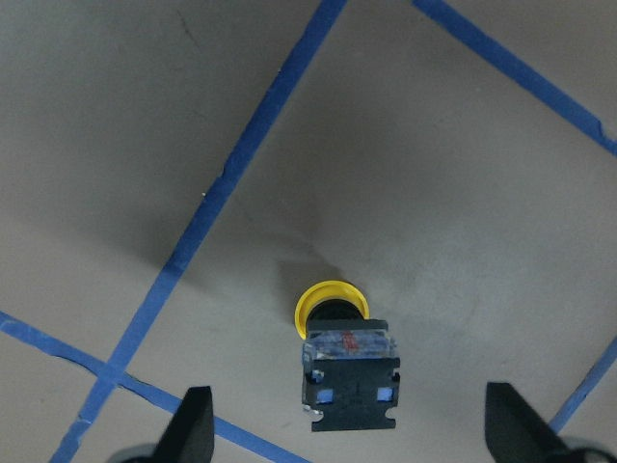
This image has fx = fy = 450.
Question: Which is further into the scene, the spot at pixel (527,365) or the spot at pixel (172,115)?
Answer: the spot at pixel (527,365)

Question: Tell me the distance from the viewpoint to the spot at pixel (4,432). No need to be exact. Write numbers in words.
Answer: twenty-four centimetres

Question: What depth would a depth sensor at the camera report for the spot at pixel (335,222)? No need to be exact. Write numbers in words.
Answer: twenty-three centimetres

